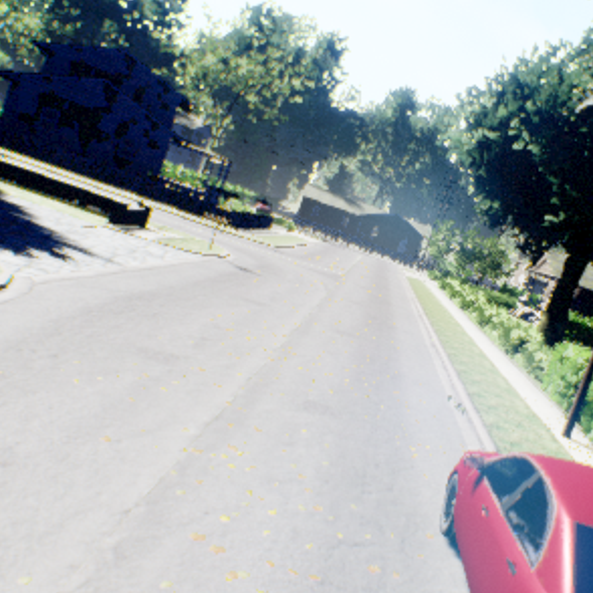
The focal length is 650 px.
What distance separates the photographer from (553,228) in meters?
33.1

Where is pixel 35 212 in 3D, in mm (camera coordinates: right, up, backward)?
(-7947, 2658, -22671)

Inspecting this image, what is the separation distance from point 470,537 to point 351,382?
7345mm

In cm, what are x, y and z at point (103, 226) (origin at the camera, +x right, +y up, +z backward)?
(-642, 244, -2450)

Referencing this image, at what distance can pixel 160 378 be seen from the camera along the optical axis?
33.1ft

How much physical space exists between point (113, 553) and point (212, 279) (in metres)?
15.4

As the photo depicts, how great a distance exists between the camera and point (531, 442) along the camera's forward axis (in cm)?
1246

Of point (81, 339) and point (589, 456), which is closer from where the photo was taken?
point (81, 339)

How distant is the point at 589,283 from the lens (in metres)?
50.6

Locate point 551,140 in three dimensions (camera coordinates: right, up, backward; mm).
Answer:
(12232, 7507, -29082)

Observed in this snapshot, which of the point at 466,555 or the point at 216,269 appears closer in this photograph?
the point at 466,555

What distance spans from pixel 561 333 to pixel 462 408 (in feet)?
88.9

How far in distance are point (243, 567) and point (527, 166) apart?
34.9 metres

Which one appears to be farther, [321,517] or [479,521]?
[321,517]

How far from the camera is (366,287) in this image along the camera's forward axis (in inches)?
1386

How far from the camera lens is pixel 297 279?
28.2m

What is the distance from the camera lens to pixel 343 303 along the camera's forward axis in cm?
2536

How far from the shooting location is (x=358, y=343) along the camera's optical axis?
17815mm

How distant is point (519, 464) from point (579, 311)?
184 ft

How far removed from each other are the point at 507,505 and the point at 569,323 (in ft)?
152

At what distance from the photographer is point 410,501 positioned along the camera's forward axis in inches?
321

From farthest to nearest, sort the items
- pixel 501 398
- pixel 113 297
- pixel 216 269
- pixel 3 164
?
1. pixel 3 164
2. pixel 216 269
3. pixel 501 398
4. pixel 113 297

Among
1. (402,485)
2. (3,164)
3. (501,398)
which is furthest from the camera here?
(3,164)
